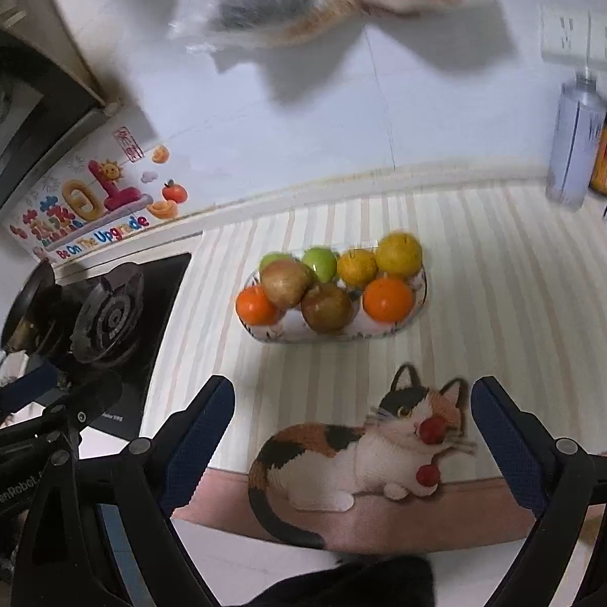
(1) The yellow citrus fruit near [398, 251] stays put; if you carried the spray can near [581, 114] there, would you move it right or left across the image?
Solution: Left.
(2) To drag the spray can near [581, 114] across to the yellow citrus fruit near [398, 251], does it go up or down in the image?
Solution: Down.
(3) Does the yellow citrus fruit near [398, 251] measure over 0.1m across? Return a boolean.
Solution: False
